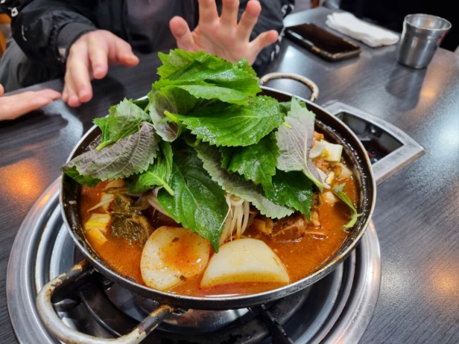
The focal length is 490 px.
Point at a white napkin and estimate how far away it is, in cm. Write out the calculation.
Position in the image: (361, 29)
Opposite edges: (327, 17), (396, 42)
Span in the image = sqrt((396 - 327)^2 + (42 - 17)^2) = 73 px
True span: about 13.3 cm
Depth = focal length * true span / span in the image = 490 * 13.3 / 73 = 89.3 cm
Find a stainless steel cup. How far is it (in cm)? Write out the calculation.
Position in the image: (421, 39)
Opposite edges: (404, 65), (435, 15)
Span in the image = sqrt((435 - 404)^2 + (65 - 15)^2) = 59 px
True span: about 9.5 cm
Depth = focal length * true span / span in the image = 490 * 9.5 / 59 = 78.9 cm
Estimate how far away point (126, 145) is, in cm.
45.6
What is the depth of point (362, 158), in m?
0.525
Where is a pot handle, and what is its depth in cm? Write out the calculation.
Position in the image: (76, 335)
Opposite edges: (36, 299), (152, 330)
Span in the image = sqrt((152 - 36)^2 + (330 - 299)^2) = 120 px
True span: about 9.9 cm
Depth = focal length * true span / span in the image = 490 * 9.9 / 120 = 40.4 cm
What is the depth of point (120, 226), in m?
0.475
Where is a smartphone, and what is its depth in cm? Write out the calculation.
Position in the image: (322, 42)
Opposite edges: (285, 28), (359, 54)
Span in the image = sqrt((359 - 285)^2 + (54 - 28)^2) = 78 px
True span: about 13.5 cm
Depth = focal length * true span / span in the image = 490 * 13.5 / 78 = 84.8 cm
